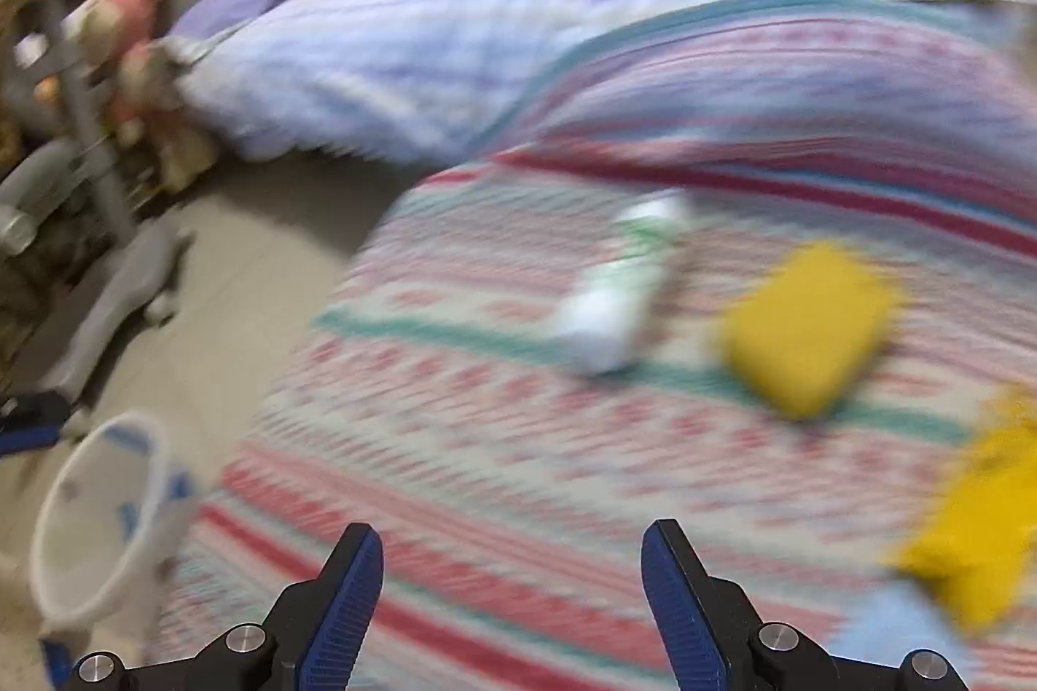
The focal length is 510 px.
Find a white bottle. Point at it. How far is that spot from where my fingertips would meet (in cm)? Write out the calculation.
Where the fingertips would meet: at (514, 521), depth ~ 12.9 cm
White bottle: at (600, 320), depth ~ 22.5 cm
Ahead = object depth - fingertip depth = 22.5 - 12.9 = 9.6 cm
Right of the fingertips ~ 3.9 cm
Down from the fingertips ~ -6.4 cm
Straight-line distance = sqrt(ahead**2 + right**2 + down**2) = sqrt(9.6**2 + 3.9**2 + (-6.4)**2) = 12.2 cm
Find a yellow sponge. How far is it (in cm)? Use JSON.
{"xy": [803, 337], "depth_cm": 19.6}
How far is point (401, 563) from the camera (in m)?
0.217
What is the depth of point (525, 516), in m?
0.217
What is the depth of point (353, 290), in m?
0.344
